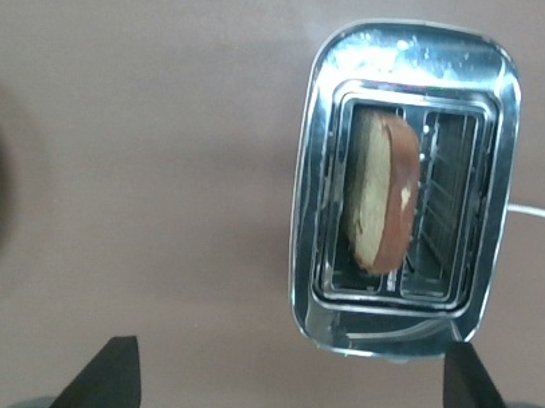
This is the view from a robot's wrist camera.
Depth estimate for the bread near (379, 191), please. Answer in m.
0.333
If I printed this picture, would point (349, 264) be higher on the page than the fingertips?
yep
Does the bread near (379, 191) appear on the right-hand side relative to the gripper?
yep
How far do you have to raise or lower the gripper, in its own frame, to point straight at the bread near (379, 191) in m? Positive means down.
-0.022
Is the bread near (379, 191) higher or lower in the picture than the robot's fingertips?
higher
